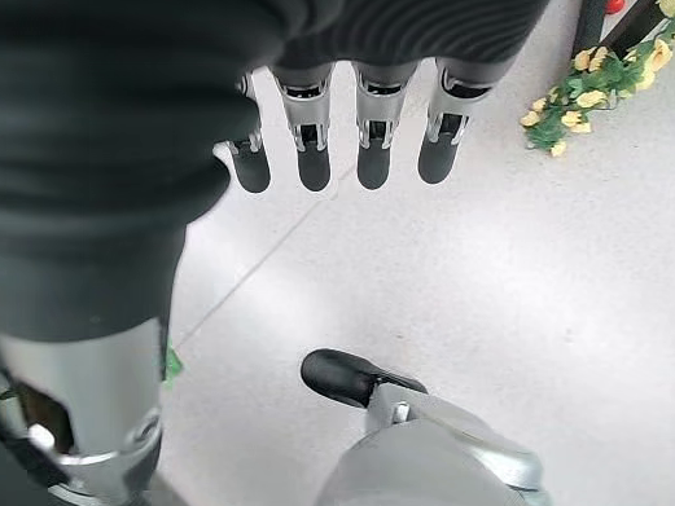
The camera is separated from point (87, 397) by 6.7cm.
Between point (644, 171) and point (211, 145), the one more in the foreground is point (211, 145).
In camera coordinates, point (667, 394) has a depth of 55.0cm.
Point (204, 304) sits 59.9cm from the camera.
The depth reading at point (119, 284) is 5.9cm.
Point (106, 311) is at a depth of 6.0cm.
